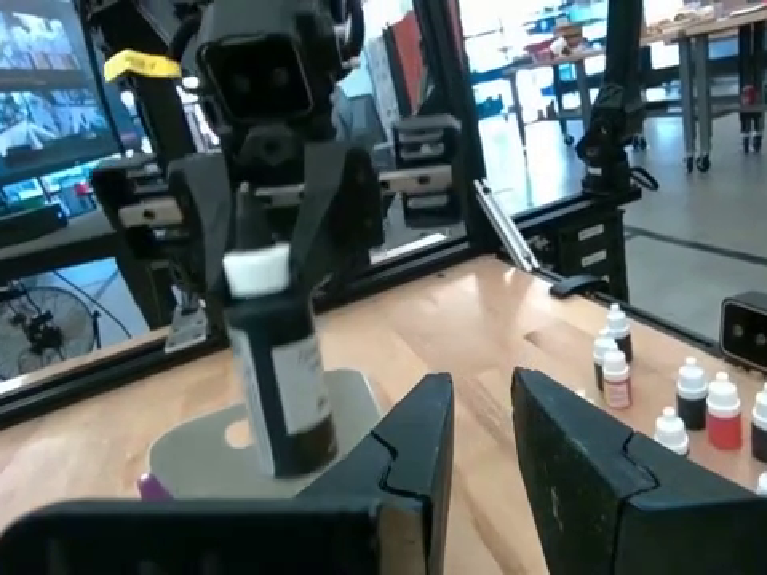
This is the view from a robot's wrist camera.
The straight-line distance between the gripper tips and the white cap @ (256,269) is 0.117 meters.
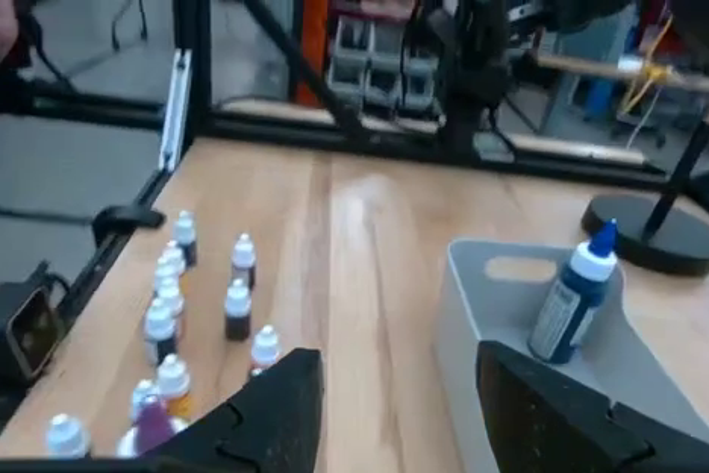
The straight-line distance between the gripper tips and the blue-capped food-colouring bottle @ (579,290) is 0.279 meters.
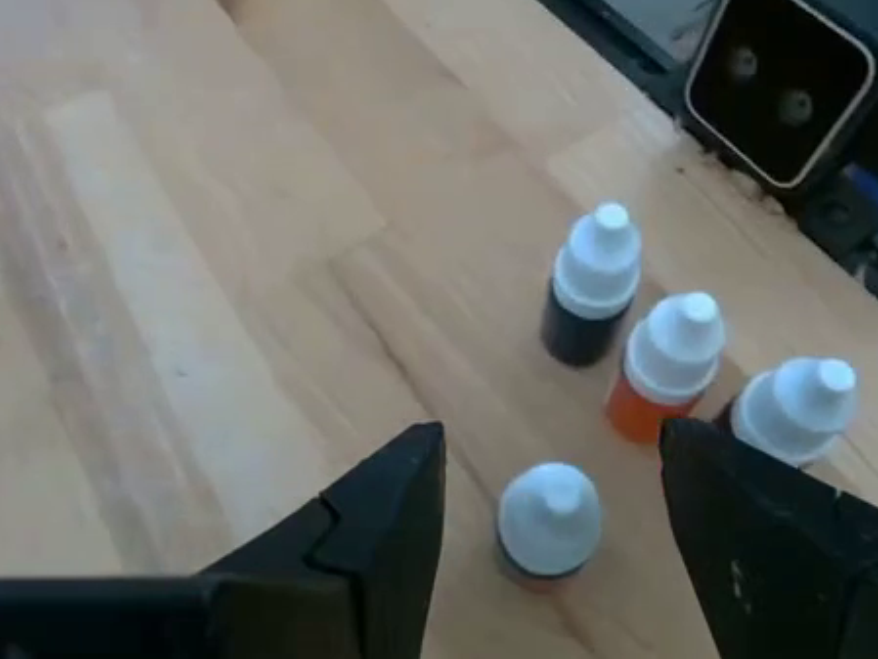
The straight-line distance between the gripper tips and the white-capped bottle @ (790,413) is 0.041 meters.
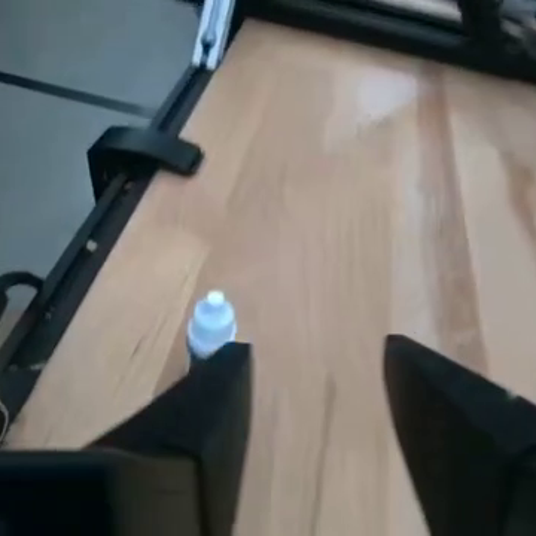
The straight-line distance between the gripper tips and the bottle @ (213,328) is 0.064 meters.
